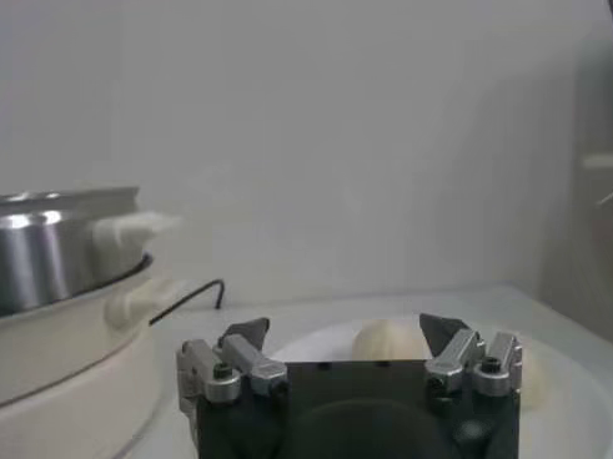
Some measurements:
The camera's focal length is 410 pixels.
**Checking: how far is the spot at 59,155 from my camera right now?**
707 millimeters.

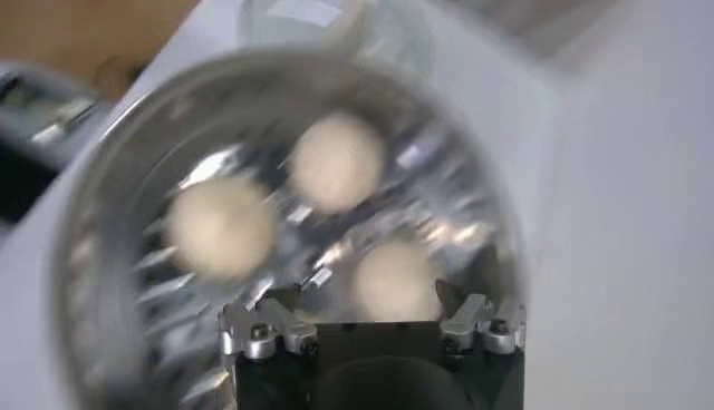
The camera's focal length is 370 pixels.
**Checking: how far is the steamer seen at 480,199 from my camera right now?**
299 millimeters.

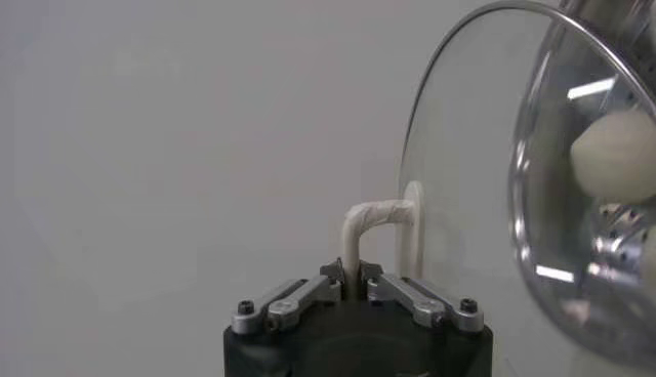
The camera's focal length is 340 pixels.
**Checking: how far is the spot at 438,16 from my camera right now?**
518 millimeters.

